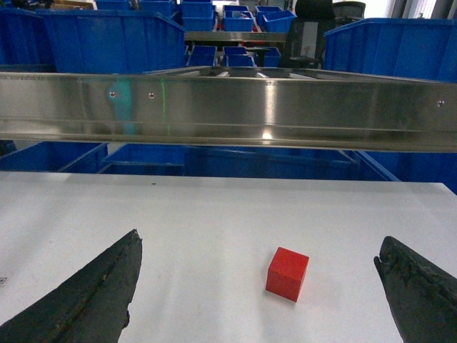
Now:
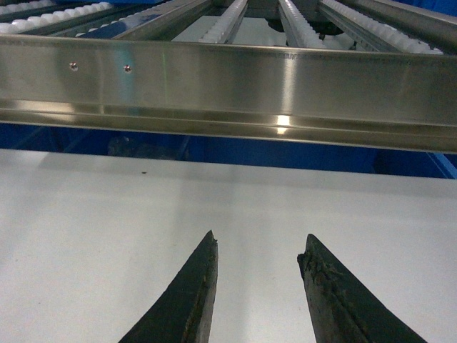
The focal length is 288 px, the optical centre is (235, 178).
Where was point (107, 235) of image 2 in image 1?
[125, 224]
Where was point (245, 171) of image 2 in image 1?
[236, 182]
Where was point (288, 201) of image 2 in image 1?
[272, 199]
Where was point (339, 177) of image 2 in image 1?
[312, 184]
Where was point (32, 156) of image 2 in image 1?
[59, 175]
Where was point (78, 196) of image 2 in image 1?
[99, 200]
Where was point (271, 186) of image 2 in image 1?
[258, 190]
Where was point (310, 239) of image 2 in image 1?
on the gripper
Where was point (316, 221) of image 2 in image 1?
[295, 211]
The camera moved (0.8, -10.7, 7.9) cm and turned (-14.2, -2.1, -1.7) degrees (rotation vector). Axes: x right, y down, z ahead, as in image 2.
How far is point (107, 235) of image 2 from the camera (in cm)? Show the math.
Match in image 1: (125, 224)
Lens distortion: small
Corrected for the turn = (125, 224) rotated by (14.2, 2.1, 1.7) degrees = (137, 149)
Disparity in y = 149 - 235 = -86 px
Pixels from centre = 149 - 178 = -29 px
Depth = (focal length · move down - pixels from centre · move ahead) / disparity = (288 · (-10.7) - (-29) · 7.9) / (-86) = (-3081.6 - (-229.1)) / (-86) = -2852.5 / (-86) = 33.2 cm
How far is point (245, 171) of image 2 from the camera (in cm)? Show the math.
Match in image 1: (236, 182)
Lens distortion: small
Corrected for the turn = (236, 182) rotated by (14.2, 2.1, 1.7) degrees = (248, 110)
Disparity in y = 110 - 171 = -61 px
Pixels from centre = 110 - 178 = -68 px
Depth = (focal length · move down - pixels from centre · move ahead) / disparity = (288 · (-10.7) - (-68) · 7.9) / (-61) = (-3081.6 - (-537.2)) / (-61) = -2544.4 / (-61) = 41.7 cm
